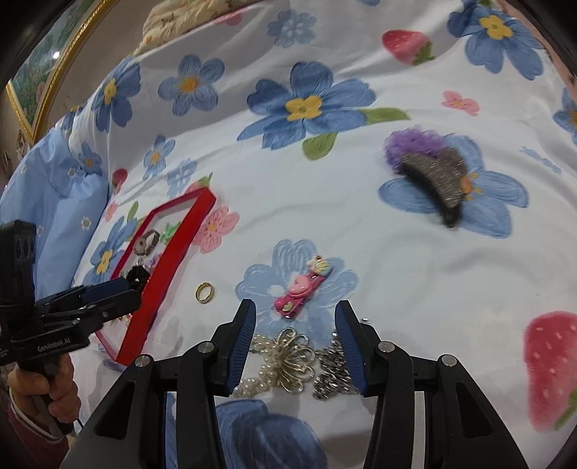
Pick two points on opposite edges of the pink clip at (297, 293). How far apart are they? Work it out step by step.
Physical size ≈ 5.9 cm
Edges: (280, 314), (325, 260)
Size in pixels = √((325 - 280)² + (314 - 260)²) = 70 px
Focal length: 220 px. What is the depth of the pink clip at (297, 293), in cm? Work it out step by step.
Distance from the camera = focal length × physical size / size in pixels = 220 × 5.9 / 70 = 18.5 cm
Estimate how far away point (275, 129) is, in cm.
38.1
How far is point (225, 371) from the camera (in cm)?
6.4
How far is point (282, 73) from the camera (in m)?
0.378
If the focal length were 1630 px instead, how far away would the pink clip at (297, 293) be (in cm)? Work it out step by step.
Distance from the camera = focal length × physical size / size in pixels = 1630 × 5.9 / 70 = 137.4 cm
